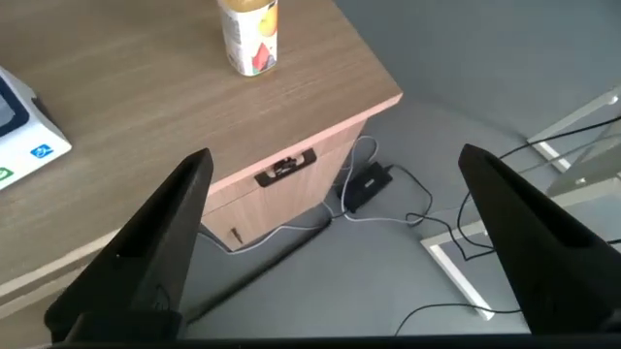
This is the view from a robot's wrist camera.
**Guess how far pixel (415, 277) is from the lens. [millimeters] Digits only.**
1111

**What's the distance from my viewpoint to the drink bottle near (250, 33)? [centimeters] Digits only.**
36.6

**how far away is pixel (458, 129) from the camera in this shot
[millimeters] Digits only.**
1380

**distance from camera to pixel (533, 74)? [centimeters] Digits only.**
156.7

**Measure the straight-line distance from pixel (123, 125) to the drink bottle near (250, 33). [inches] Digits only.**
8.0

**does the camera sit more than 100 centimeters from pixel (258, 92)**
no

